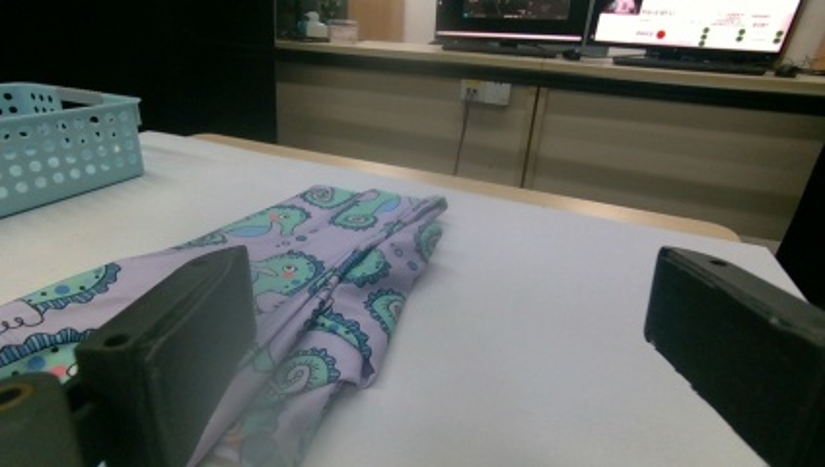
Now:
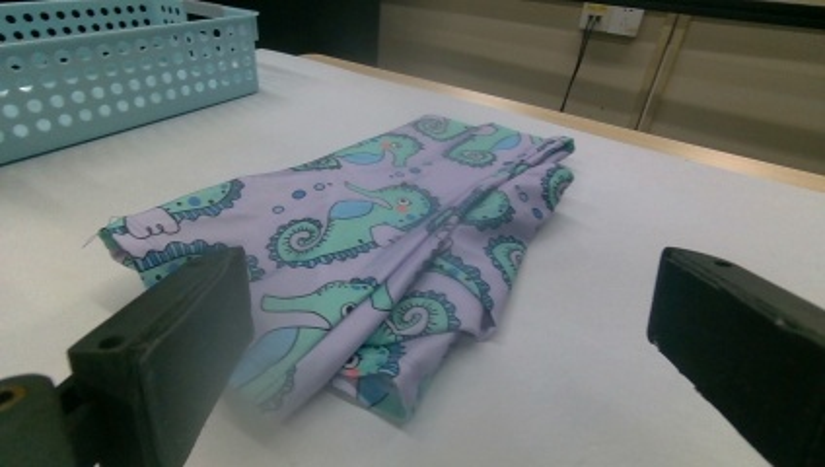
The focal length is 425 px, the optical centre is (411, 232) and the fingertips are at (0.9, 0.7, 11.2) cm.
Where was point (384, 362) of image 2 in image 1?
[265, 422]
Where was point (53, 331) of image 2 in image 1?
out of view
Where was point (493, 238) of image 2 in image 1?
[372, 292]
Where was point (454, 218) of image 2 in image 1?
[334, 279]
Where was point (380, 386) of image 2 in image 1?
[262, 446]
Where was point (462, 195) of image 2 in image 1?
[343, 256]
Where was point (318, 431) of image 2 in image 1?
out of view
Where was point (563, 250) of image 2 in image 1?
[439, 296]
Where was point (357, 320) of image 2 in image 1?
[238, 385]
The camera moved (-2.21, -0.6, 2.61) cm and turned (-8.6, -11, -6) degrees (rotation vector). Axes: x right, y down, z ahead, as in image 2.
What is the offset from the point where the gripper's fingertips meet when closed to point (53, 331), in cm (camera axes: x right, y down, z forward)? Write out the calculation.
Same point in image 1: out of view, so can't triangulate
Estimated depth ≈ 20.3 cm
Right of the camera ≈ -17.3 cm
Down from the camera ≈ 4.8 cm
From the fingertips = (right, down, depth) − fingertips = (-17.3, 4.8, 20.3) − (0.9, 0.7, 11.2) = (-18.2, 4.1, 9.1) cm
Would the fingertips close on that exact spot? no
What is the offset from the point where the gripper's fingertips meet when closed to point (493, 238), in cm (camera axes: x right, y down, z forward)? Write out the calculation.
Same point in image 1: (372, 292)
Lens distortion: small
Corrected for the turn = (372, 292) rotated by (8.6, 11, 6) degrees = (451, 228)
Parallax in x = 451 − 493 = -42 px
Pixels from centre = 451 − 411 = 40 px
Depth = (focal length × move right − pixels from centre × move ahead) / parallax = (425 × (-2.21) − 40 × 2.61) / (-42) = (-939.25 − 104.4) / (-42) = -1043.65 / (-42) = 24.8 cm
Right of the camera = (x − centre x) × depth / focal length = (493 − 411) × 24.8 / 425 = 4.8 cm
Down from the camera = (y − centre y) × depth / focal length = (238 − 232) × 24.8 / 425 = 0.4 cm
From the fingertips = (right, down, depth) − fingertips = (4.8, 0.4, 24.8) − (0.9, 0.7, 11.2) = (3.9, -0.3, 13.6) cm
Would the fingertips close on that exact spot? no
